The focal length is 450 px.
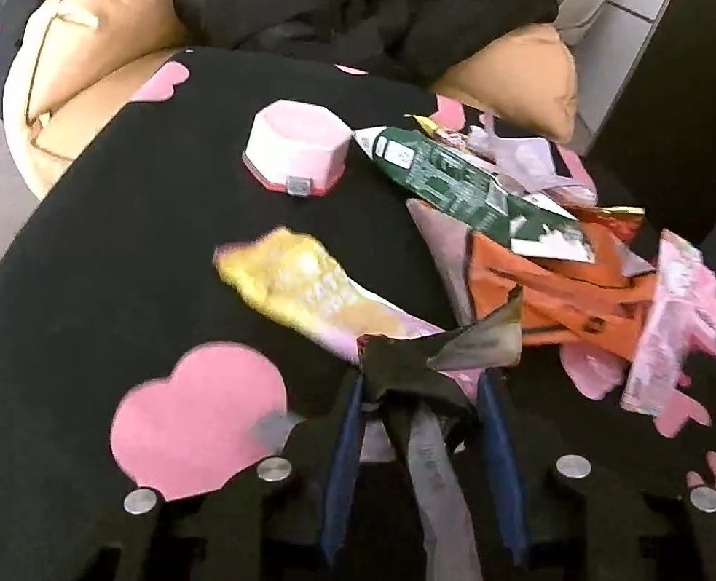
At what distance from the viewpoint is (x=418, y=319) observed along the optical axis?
21.3 centimetres

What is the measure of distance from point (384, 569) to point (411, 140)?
0.813 ft

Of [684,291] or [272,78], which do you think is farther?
[272,78]

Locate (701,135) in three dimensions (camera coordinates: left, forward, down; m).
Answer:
(-0.510, 0.497, -0.235)

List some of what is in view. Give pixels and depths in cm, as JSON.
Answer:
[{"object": "torn grey wrapper", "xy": [446, 513], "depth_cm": 9.0}, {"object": "table", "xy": [60, 266], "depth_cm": 18.5}, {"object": "crinkled wrapper", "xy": [438, 353], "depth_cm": 13.5}]

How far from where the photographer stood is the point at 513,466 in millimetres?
78

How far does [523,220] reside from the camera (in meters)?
0.211

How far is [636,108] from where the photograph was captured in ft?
2.282

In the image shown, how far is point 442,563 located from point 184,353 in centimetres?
13.6

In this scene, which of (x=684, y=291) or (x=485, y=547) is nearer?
(x=485, y=547)

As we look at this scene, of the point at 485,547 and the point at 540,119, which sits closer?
the point at 485,547

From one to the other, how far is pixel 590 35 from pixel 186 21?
2.843 m

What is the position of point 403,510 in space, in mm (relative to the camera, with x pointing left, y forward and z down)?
(-16, 160, 86)

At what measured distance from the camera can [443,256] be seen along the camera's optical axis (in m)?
0.219

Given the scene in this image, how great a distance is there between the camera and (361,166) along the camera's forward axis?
317mm

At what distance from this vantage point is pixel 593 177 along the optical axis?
0.464 meters

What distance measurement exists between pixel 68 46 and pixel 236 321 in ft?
1.271

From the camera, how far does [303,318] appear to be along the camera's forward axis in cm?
19.7
